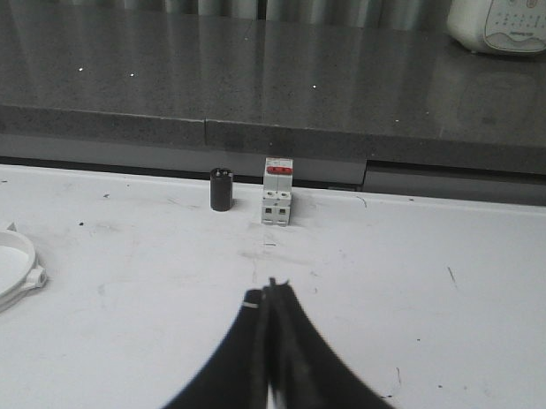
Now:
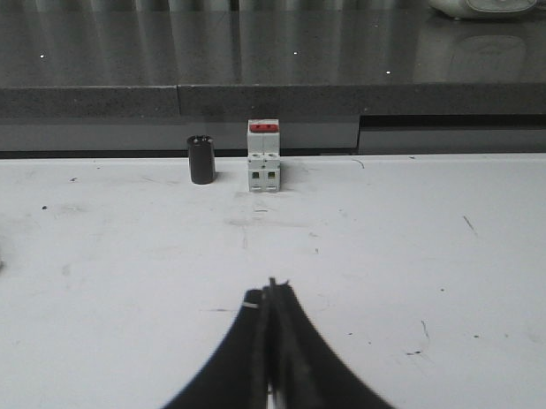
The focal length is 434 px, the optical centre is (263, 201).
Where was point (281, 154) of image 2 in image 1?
[293, 183]
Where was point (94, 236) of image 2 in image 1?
[125, 257]
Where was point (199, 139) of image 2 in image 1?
[220, 172]
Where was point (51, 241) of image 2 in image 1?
[88, 260]
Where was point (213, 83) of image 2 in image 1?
[237, 119]
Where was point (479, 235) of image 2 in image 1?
[458, 288]
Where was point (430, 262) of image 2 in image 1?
[412, 311]
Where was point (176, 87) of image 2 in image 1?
[203, 122]
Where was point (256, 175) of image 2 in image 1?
[269, 210]
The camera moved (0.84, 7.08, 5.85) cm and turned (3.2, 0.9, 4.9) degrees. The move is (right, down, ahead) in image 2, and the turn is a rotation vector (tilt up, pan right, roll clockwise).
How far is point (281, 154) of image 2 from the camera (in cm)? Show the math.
Match in image 1: (293, 183)
Lens distortion: small
Corrected for the turn = (293, 183) rotated by (-3.2, -0.9, -4.9) degrees = (286, 205)
Shift in y = 205 − 154 = 51 px
Pixels from centre = 205 − 201 = 4 px
Depth = (focal length × move down − pixels from centre × move ahead) ÷ shift = (434 × 7.08 − 4 × 5.85) ÷ 51 = (3072.72 − 23.4) ÷ 51 = 3049.32 ÷ 51 = 59.8 cm
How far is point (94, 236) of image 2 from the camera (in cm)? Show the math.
Match in image 1: (125, 257)
Lens distortion: small
Corrected for the turn = (125, 257) rotated by (-3.2, -0.9, -4.9) degrees = (123, 294)
Shift in y = 294 − 236 = 58 px
Pixels from centre = 294 − 201 = 93 px
Depth = (focal length × move down − pixels from centre × move ahead) ÷ shift = (434 × 7.08 − 93 × 5.85) ÷ 58 = (3072.72 − 544.05) ÷ 58 = 2528.67 ÷ 58 = 43.6 cm
